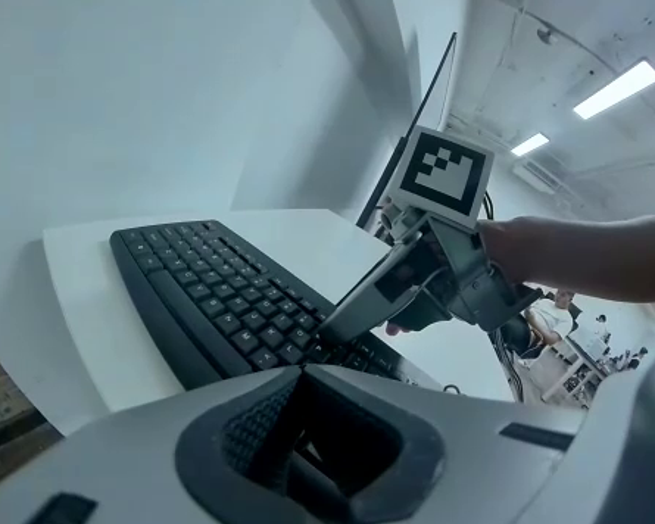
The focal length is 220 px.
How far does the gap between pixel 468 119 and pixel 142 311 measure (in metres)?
5.225

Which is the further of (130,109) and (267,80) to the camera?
(267,80)

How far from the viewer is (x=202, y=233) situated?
229 millimetres

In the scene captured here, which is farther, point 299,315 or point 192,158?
point 192,158

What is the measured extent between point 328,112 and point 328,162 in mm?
264

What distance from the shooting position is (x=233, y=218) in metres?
0.354

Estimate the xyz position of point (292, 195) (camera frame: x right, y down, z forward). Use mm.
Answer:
(-146, -286, 909)

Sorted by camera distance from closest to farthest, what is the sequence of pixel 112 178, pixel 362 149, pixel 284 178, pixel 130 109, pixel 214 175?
1. pixel 130 109
2. pixel 112 178
3. pixel 214 175
4. pixel 284 178
5. pixel 362 149

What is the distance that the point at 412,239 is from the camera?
16.2cm

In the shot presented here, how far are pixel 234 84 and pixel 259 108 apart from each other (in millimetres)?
66

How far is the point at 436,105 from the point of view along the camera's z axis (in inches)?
41.66

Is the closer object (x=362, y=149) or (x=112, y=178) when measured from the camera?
(x=112, y=178)

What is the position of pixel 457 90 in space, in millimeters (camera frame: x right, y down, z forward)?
(2163, -2717, 2851)

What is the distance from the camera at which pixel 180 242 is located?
0.651ft

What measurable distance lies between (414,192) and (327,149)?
90.3 centimetres

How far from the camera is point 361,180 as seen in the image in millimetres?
1585

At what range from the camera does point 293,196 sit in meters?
0.926

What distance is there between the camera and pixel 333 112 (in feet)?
2.624

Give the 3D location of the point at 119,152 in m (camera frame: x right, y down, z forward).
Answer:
(-0.222, -0.122, 0.165)

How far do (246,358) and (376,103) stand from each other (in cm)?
134.5

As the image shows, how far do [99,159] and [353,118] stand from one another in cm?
106.4

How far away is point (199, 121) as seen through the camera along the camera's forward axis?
233mm

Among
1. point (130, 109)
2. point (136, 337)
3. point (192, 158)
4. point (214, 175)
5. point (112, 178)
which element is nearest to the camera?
point (136, 337)
